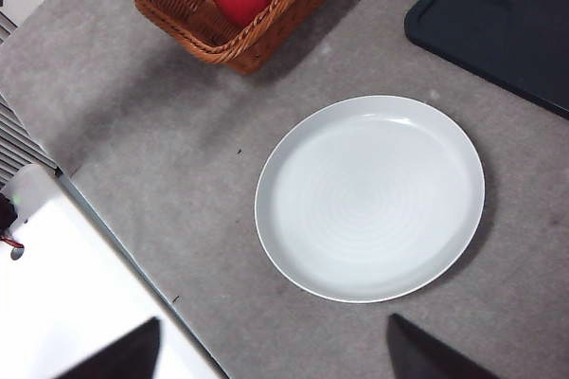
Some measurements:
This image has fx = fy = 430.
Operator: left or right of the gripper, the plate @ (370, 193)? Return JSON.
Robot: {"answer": "right"}
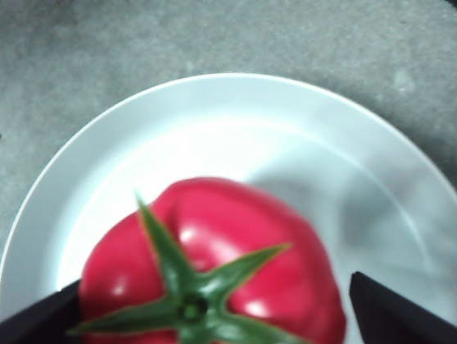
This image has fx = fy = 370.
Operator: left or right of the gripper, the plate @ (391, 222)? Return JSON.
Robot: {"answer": "right"}
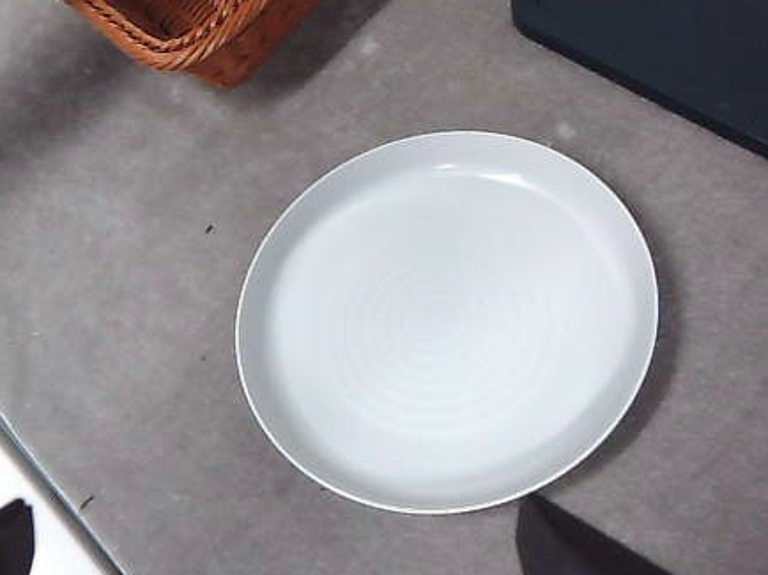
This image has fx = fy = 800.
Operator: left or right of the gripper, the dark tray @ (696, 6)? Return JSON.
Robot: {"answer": "right"}
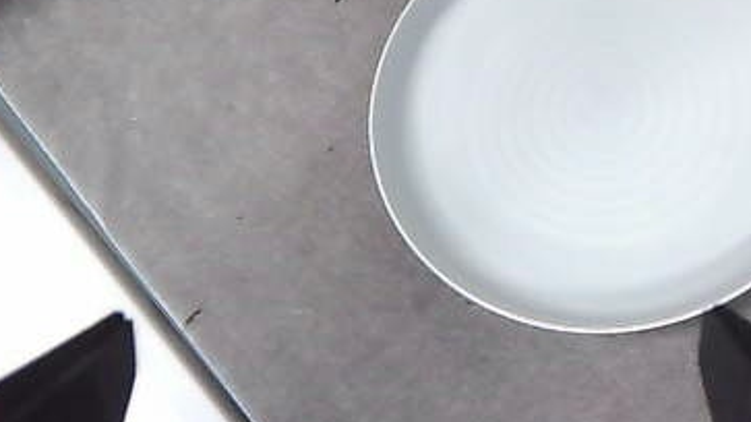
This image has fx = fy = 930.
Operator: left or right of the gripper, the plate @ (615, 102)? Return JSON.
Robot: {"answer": "right"}
